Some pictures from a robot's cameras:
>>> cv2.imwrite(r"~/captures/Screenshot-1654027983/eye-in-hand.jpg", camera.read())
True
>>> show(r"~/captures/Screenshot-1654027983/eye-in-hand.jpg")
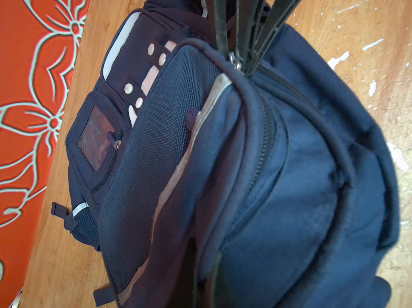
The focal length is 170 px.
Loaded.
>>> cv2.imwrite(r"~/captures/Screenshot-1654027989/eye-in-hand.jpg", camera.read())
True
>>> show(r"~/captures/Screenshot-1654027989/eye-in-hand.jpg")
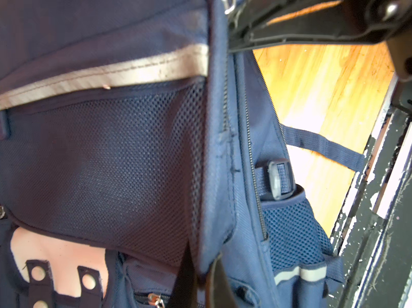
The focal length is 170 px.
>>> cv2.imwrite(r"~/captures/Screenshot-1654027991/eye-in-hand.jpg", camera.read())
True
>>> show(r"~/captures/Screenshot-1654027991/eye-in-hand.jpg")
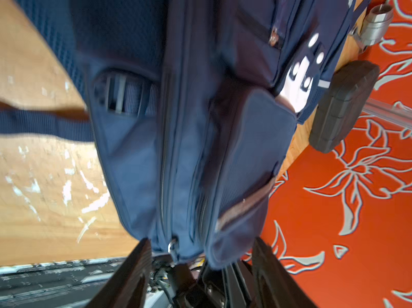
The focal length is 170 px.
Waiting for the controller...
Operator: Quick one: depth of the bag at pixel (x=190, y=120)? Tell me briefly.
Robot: The depth is 5.2 inches.
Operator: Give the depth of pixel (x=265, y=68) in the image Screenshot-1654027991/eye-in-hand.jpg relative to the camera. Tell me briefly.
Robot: It's about 6.7 inches away.
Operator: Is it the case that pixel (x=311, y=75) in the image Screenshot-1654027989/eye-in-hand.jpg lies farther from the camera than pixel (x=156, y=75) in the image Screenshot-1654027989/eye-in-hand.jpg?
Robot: Yes
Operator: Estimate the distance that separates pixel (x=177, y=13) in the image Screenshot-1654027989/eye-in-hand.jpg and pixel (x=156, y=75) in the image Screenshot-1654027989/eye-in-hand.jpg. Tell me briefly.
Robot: approx 0.9 inches
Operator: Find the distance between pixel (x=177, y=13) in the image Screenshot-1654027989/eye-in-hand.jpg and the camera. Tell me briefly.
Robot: Roughly 2.5 inches.
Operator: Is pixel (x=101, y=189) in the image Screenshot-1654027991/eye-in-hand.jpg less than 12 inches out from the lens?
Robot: Yes
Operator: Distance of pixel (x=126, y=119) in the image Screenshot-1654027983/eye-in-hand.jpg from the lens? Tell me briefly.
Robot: 10.4 inches or so.
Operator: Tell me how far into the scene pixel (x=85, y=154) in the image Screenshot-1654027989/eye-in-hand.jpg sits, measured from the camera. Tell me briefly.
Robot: Its depth is about 4.0 inches.
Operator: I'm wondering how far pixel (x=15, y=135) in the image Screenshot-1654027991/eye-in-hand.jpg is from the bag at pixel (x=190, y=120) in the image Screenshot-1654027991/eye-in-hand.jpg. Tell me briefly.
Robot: Looks like 6.5 inches.
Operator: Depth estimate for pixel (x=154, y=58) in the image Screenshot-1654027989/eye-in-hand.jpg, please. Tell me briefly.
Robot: Roughly 2.7 inches from the viewpoint.
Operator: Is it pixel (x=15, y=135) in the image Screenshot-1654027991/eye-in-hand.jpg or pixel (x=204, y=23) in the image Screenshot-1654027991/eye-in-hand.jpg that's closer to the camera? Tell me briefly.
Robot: Going with pixel (x=204, y=23) in the image Screenshot-1654027991/eye-in-hand.jpg.
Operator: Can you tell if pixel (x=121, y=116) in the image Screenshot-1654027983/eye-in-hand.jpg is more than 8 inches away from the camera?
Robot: Yes
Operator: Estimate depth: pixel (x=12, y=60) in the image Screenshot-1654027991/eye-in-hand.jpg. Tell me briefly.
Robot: 5.0 inches, roughly.
